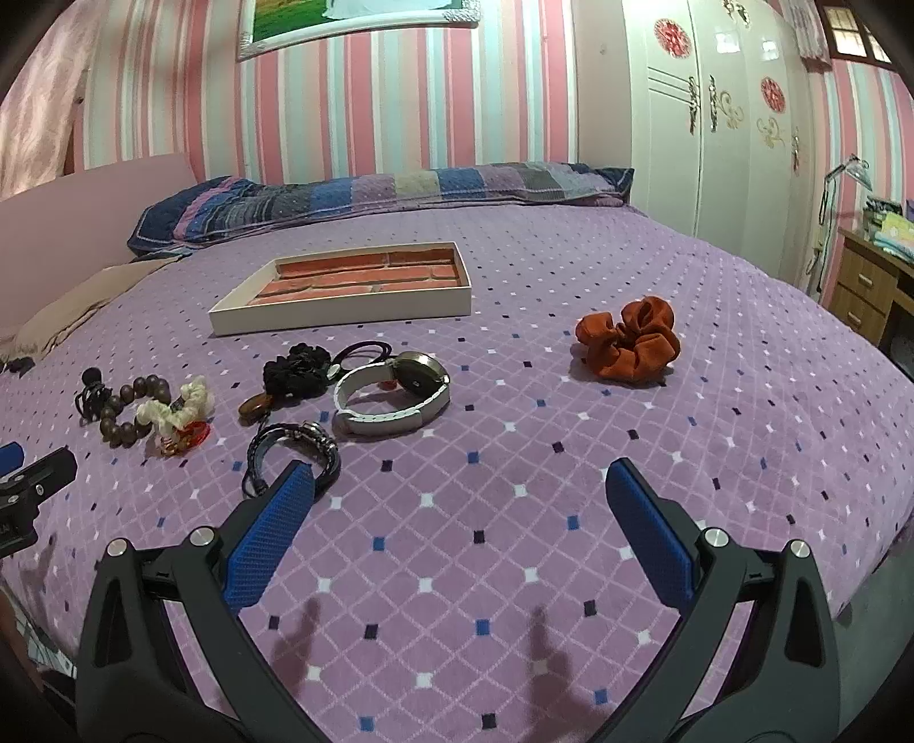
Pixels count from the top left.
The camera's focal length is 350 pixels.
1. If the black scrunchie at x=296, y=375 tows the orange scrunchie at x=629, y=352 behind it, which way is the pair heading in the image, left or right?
left
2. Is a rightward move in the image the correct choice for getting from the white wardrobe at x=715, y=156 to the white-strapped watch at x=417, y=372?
no
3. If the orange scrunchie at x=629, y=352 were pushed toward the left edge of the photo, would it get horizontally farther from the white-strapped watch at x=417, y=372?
no
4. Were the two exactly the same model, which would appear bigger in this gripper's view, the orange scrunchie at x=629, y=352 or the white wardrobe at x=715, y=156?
the orange scrunchie
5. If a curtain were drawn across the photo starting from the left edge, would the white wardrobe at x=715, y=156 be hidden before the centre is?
no
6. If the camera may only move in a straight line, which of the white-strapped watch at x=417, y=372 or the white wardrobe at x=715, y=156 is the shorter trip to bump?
the white-strapped watch
